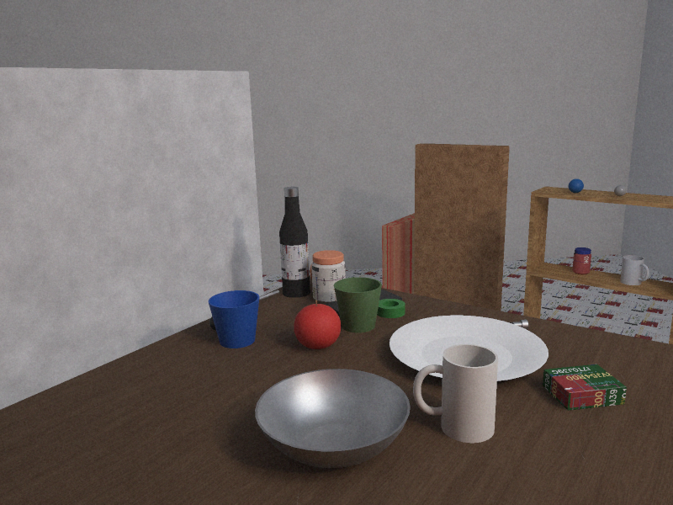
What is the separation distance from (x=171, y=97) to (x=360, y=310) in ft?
1.960

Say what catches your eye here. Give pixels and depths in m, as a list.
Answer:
- cup [235,319]: 0.955 m
- bottle [294,248]: 1.185 m
- mug [464,392]: 0.682 m
- bowl [332,416]: 0.751 m

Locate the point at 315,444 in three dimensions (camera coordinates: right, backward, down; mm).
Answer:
(-25, -697, 235)

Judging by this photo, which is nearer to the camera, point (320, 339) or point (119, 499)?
point (119, 499)

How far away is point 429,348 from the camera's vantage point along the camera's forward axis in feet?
3.113

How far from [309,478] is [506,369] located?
37.5cm

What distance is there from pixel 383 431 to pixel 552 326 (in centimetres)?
47.4

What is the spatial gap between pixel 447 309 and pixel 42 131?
802 millimetres

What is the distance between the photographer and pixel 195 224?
1277 mm

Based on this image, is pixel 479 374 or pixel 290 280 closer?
pixel 479 374

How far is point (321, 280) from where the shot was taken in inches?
45.62

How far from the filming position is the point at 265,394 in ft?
2.353

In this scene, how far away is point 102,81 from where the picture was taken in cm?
105.0

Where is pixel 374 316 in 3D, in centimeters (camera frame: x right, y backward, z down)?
(6.9, -103.1, 11.5)

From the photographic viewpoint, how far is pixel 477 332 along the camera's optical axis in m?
0.993

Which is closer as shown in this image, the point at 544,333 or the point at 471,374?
the point at 471,374

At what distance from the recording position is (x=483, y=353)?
0.724m

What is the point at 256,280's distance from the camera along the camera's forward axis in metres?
1.467
